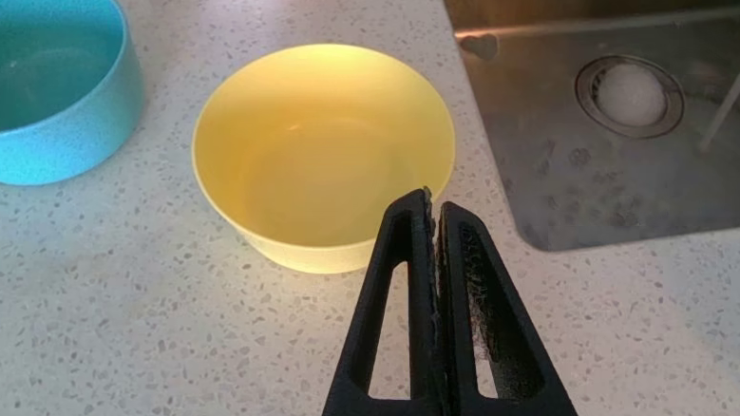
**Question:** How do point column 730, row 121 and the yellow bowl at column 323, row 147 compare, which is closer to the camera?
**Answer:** The yellow bowl at column 323, row 147.

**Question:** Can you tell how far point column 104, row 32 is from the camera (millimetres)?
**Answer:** 355 mm.

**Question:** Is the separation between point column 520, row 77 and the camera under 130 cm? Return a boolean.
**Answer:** True

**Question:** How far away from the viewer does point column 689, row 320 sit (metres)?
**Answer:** 0.288 m.

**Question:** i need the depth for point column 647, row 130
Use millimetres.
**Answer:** 612 mm.

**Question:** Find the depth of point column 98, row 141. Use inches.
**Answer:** 12.6 in.

